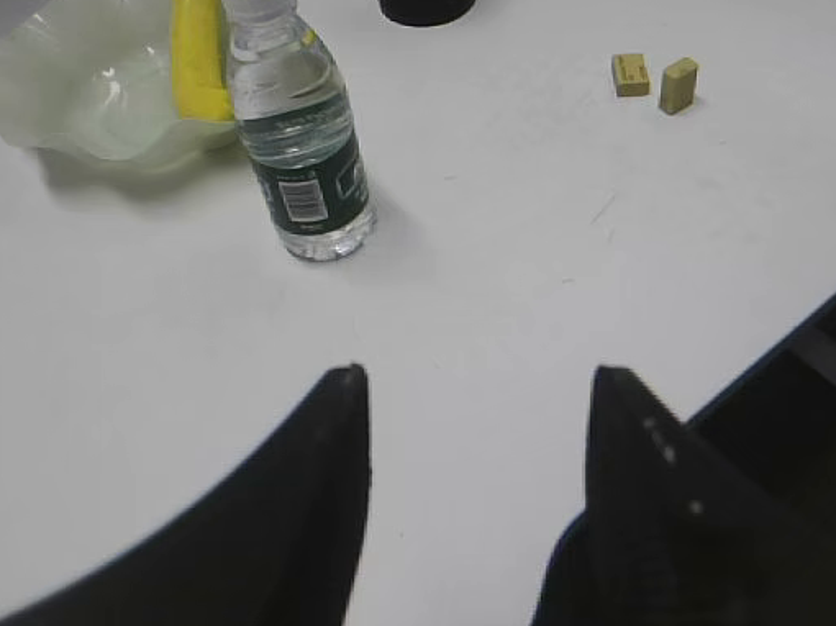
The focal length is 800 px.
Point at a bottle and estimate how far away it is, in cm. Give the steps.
Position in the image: (284, 77)
Edge pixels: (236, 122), (346, 96)
Size in pixels = sqrt((346 - 236)^2 + (122 - 96)^2) = 113 px
Real size ≈ 5.5 cm
Depth = focal length * real size / size in pixels = 800 * 5.5 / 113 = 38.9 cm
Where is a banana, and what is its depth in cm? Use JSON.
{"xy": [197, 61], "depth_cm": 54.7}
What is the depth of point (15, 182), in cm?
53.8
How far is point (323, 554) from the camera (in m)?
0.091
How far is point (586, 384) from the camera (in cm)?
39.8
